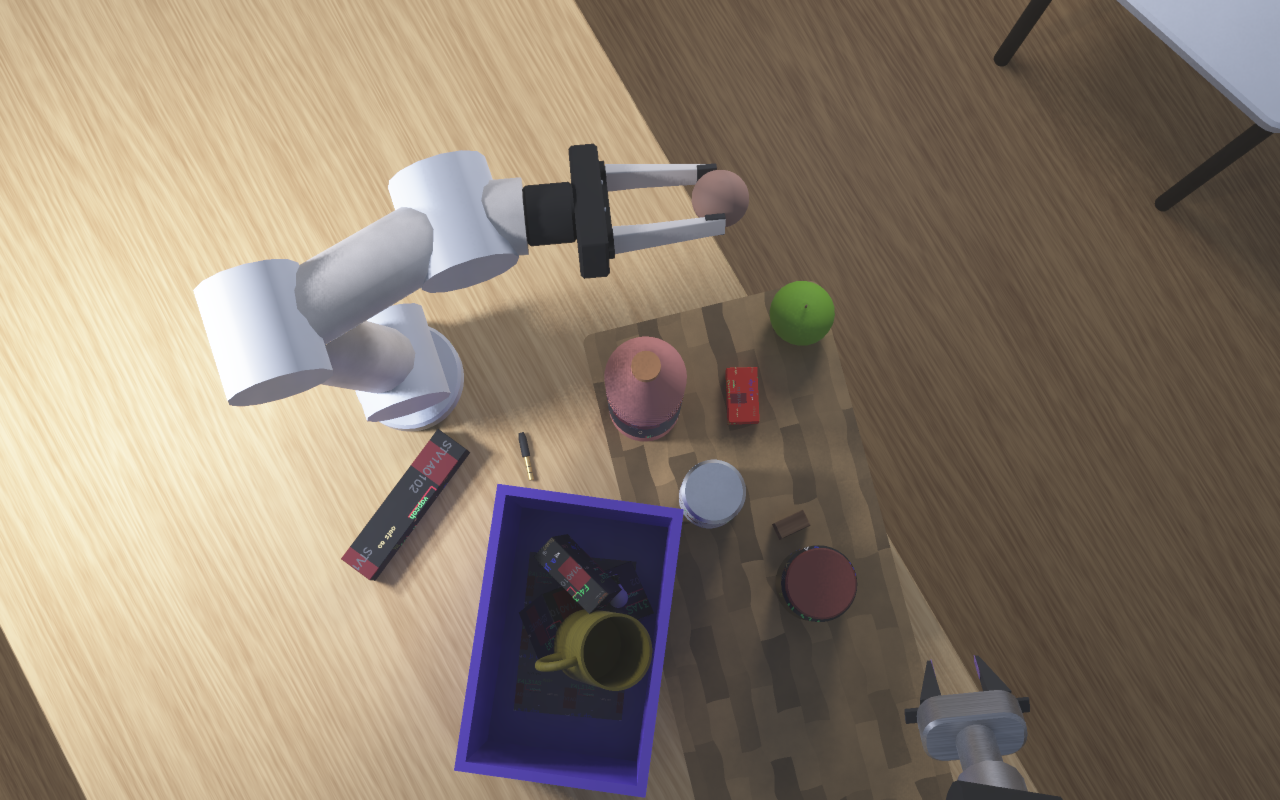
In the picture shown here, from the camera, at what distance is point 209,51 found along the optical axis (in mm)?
1800

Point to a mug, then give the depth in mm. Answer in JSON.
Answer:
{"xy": [604, 650], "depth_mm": 1569}

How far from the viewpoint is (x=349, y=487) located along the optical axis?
1.725 metres

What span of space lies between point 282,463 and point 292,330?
1.618 feet

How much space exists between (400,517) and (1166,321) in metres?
1.447

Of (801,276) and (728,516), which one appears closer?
(728,516)

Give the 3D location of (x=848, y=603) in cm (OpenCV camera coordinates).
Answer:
(23.7, 23.1, 161.1)

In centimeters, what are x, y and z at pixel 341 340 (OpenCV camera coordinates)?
(-29.3, -5.8, 138.9)

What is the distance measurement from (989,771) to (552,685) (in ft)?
1.786

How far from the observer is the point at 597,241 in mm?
1339

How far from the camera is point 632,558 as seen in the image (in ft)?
5.613

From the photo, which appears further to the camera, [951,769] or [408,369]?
[951,769]

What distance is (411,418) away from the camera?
170.2cm

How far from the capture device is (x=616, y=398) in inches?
58.92

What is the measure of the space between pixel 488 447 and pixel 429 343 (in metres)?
0.182

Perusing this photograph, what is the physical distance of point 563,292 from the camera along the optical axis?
175.9 centimetres

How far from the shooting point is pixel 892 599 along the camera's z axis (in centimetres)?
170.8

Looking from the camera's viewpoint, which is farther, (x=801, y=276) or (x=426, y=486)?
(x=801, y=276)
